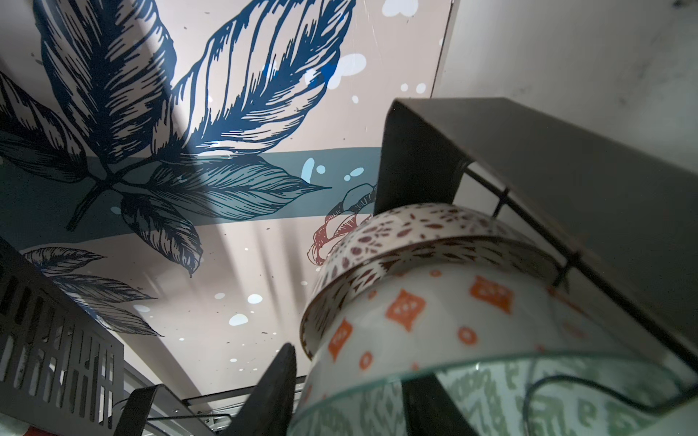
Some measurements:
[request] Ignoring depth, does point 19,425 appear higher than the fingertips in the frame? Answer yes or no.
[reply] No
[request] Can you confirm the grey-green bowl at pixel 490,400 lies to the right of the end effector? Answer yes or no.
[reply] Yes
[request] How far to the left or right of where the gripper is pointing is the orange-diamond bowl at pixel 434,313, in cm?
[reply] Right: 2.2 centimetres
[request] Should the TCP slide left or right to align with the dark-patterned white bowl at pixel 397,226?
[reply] Right
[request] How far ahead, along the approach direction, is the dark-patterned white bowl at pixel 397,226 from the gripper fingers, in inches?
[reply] Approximately 0.6 inches
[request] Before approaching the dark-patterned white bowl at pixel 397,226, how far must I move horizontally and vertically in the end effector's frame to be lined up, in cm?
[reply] Right: 1.9 centimetres; up: 4.5 centimetres
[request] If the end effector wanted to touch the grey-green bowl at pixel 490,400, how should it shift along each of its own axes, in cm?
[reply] Right: 7.3 centimetres; down: 4.6 centimetres; forward: 0.8 centimetres
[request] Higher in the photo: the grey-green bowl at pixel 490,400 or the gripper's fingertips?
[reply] The gripper's fingertips
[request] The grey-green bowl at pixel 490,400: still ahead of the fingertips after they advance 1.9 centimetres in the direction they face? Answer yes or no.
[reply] No
